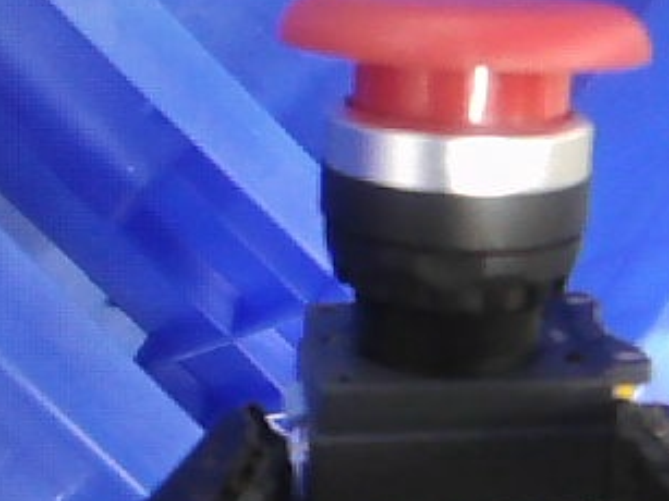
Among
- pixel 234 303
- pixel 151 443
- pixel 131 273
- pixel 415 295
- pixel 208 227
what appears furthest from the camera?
pixel 131 273

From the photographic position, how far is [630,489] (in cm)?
10.1

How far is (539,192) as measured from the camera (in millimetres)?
101

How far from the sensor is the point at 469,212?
100mm

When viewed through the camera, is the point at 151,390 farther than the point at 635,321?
No

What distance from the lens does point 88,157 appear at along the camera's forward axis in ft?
0.690

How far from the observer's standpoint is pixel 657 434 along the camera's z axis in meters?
0.101

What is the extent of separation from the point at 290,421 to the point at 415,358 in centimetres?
1.5

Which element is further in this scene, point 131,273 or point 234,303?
point 131,273

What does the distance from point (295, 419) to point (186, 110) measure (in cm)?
9.7

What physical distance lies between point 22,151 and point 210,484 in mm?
176

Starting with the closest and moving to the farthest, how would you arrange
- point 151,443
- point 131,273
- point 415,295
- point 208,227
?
1. point 415,295
2. point 151,443
3. point 208,227
4. point 131,273

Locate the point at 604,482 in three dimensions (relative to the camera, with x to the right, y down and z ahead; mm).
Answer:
(28, 24, 109)

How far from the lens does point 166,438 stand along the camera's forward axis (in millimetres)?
181

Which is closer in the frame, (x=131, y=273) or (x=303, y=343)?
(x=303, y=343)

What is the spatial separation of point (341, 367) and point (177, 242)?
151mm

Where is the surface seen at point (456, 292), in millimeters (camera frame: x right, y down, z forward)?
(12, 4, 103)

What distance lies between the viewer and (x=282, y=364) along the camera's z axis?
27.4cm

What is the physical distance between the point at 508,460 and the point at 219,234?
133 millimetres

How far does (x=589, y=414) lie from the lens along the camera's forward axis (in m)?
0.107

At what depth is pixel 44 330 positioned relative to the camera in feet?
0.576

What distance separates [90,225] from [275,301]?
0.066 meters

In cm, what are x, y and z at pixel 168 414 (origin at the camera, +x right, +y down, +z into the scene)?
(-2.7, 2.7, 18.2)
